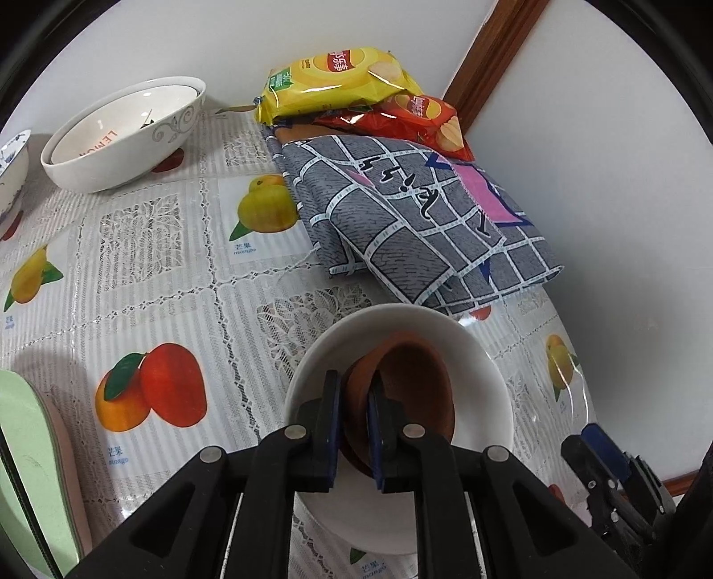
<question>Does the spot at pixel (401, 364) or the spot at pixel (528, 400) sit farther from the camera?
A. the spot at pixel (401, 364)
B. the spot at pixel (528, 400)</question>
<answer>B</answer>
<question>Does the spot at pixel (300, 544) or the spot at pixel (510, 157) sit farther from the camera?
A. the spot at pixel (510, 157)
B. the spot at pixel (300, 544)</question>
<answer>A</answer>
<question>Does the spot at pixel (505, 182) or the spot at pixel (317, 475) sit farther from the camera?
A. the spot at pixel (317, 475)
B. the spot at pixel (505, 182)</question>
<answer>B</answer>
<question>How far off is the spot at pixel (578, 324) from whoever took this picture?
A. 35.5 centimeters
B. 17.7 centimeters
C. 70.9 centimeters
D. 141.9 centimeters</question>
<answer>A</answer>
